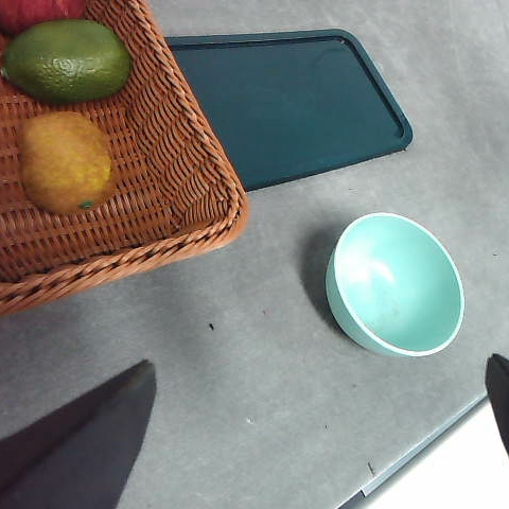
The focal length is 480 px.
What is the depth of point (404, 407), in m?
0.397
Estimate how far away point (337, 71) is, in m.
0.531
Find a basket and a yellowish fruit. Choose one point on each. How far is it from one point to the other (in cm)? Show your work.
Basket: at (156, 228), depth ≈ 35.7 cm
Yellowish fruit: at (65, 162), depth ≈ 29.6 cm
Difference across the image ≈ 5.1 cm
Depth difference = 35.7 - 29.6 = 6.1 cm
Total distance = √(difference across the image² + depth difference²) = √(5.1² + 6.1²) = 8.0 cm
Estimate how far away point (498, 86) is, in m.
0.676
